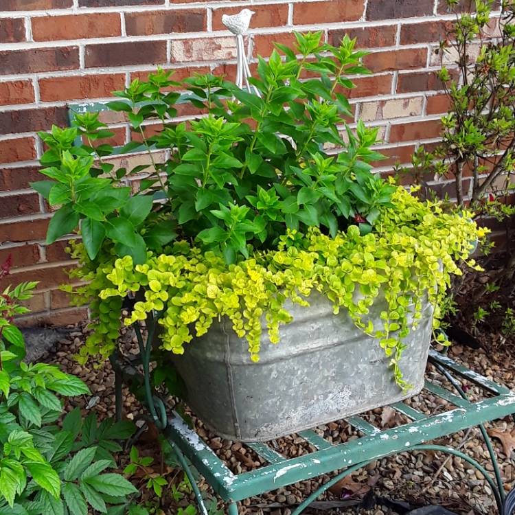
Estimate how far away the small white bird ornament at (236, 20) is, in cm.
160.4
